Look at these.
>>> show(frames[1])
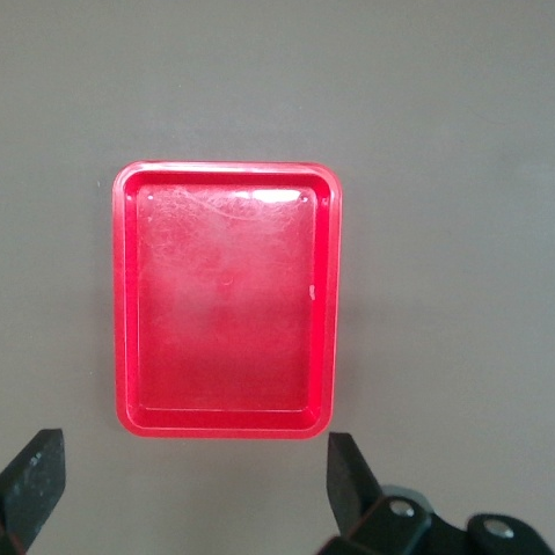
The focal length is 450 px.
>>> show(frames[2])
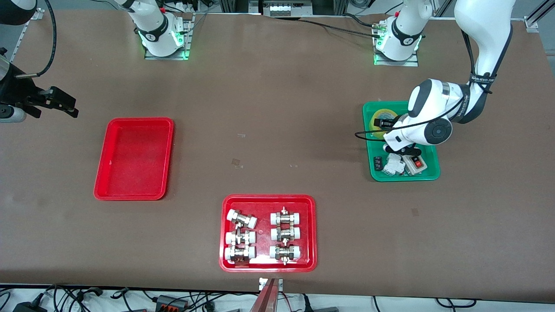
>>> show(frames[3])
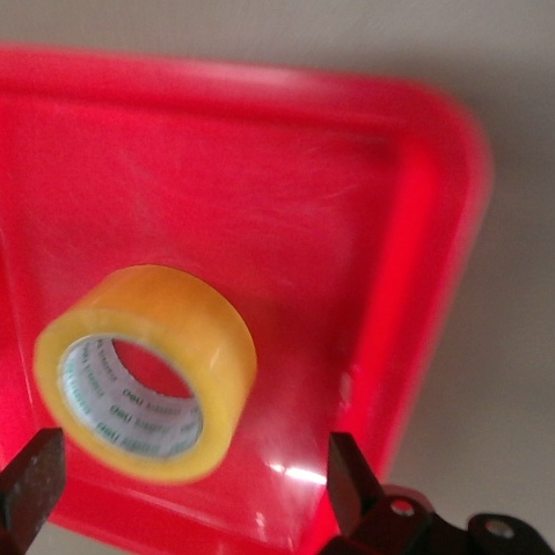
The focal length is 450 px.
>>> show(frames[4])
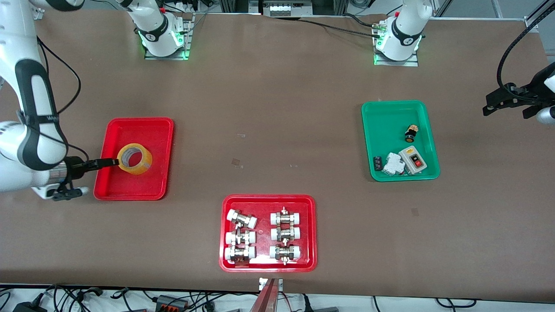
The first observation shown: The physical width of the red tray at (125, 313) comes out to 26.5 centimeters.
